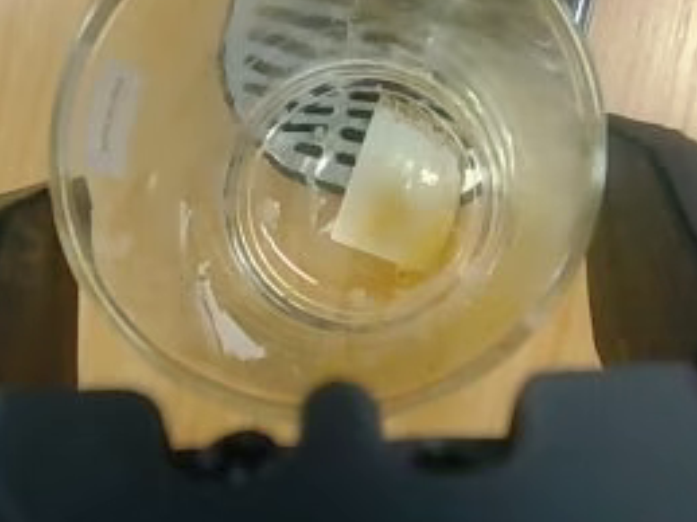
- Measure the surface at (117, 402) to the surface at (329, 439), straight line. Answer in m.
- 0.016 metres
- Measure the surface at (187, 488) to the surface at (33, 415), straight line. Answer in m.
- 0.014 metres
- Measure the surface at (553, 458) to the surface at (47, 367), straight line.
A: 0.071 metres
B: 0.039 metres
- A: 0.071 metres
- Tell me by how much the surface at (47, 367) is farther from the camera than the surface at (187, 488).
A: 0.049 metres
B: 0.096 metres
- A: 0.049 metres
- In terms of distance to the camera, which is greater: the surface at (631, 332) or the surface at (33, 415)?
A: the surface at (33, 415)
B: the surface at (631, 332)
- B: the surface at (631, 332)
